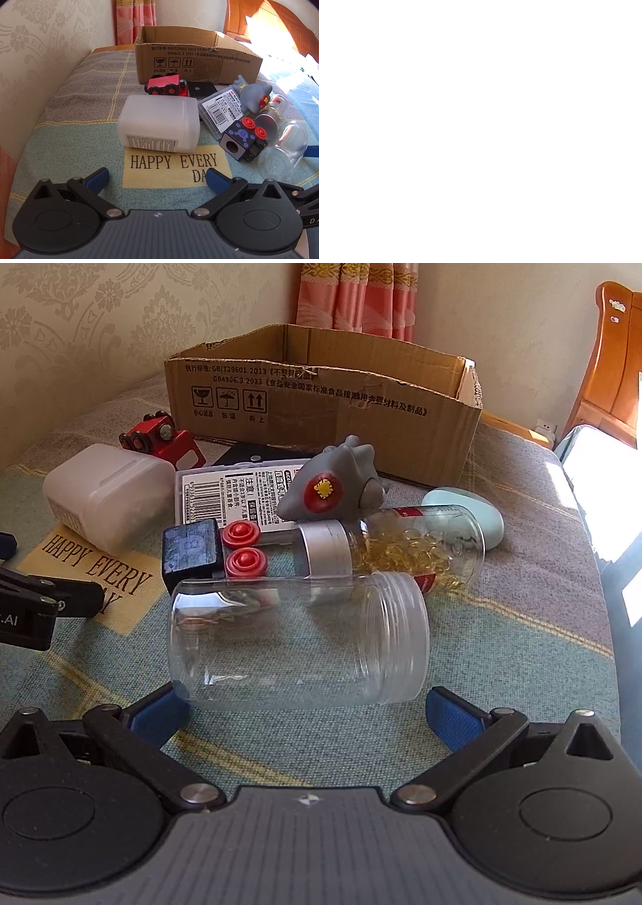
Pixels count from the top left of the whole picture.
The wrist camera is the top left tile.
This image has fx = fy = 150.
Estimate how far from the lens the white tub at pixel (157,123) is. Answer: Roughly 14.4 cm from the viewpoint.
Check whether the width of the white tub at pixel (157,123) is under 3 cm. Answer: No.
